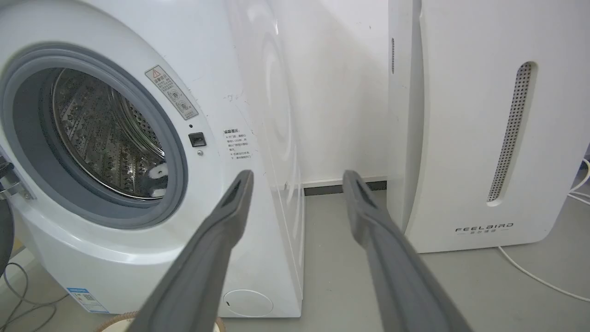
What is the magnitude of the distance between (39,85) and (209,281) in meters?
0.56

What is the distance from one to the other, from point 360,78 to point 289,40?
26.3 centimetres

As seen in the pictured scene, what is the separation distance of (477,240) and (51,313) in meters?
1.28

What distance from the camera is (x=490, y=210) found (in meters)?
0.53

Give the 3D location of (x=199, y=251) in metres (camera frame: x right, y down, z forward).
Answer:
(-0.028, 0.026, 0.068)

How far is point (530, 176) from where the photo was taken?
48.1cm

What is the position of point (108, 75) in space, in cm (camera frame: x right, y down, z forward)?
(-26.1, -12.7, 31.1)

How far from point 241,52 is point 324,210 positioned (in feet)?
2.34

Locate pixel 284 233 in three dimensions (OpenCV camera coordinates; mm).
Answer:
(-16, 127, 421)

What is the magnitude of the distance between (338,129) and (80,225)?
0.77 meters

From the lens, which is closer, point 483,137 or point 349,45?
point 483,137

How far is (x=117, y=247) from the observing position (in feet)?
1.59

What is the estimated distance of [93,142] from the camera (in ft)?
1.75

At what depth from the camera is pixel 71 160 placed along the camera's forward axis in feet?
1.60

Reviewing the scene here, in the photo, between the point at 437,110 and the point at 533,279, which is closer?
the point at 437,110

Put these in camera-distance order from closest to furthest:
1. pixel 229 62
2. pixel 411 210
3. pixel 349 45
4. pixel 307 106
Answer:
pixel 229 62 → pixel 411 210 → pixel 349 45 → pixel 307 106

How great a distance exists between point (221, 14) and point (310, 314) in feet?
2.07

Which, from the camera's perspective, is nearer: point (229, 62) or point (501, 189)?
point (229, 62)

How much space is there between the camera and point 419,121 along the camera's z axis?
48.5cm

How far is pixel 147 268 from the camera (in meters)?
0.48

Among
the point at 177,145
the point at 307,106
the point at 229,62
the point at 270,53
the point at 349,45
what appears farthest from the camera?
the point at 307,106

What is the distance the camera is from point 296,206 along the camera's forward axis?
64.0 cm

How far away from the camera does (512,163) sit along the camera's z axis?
1.536 ft
